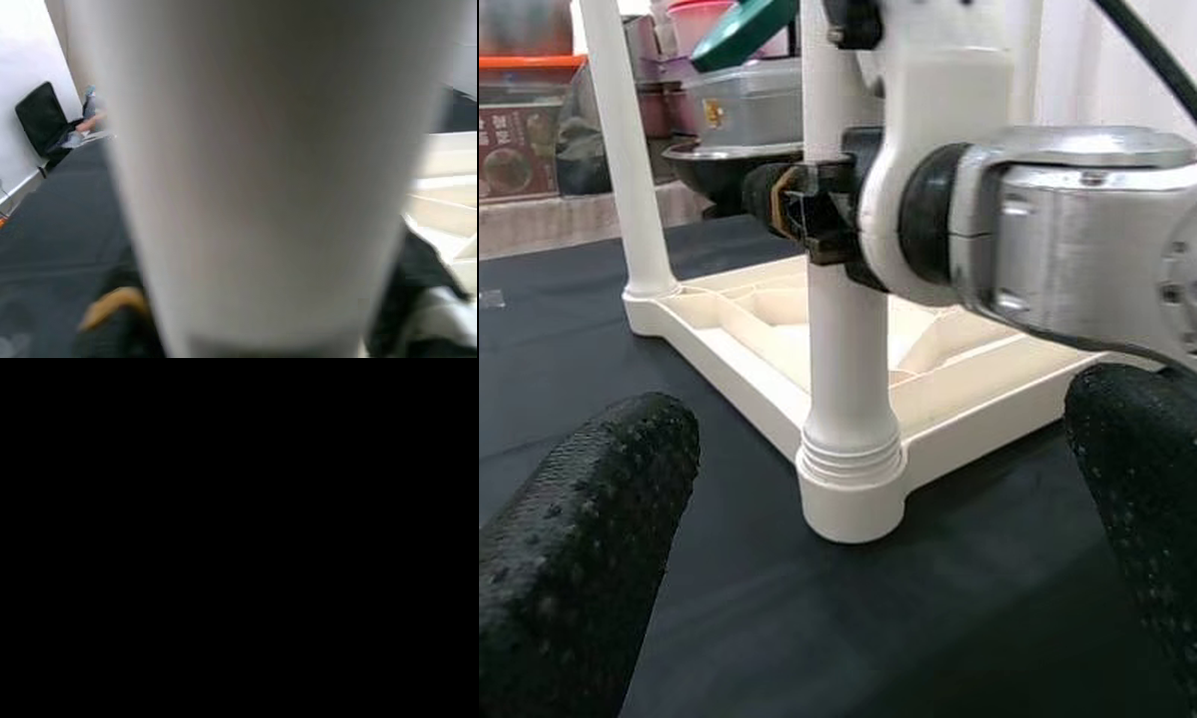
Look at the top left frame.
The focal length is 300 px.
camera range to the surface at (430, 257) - 68 mm
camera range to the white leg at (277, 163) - 48 mm
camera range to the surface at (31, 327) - 226 mm
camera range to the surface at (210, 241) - 54 mm
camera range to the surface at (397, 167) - 51 mm
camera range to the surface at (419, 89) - 46 mm
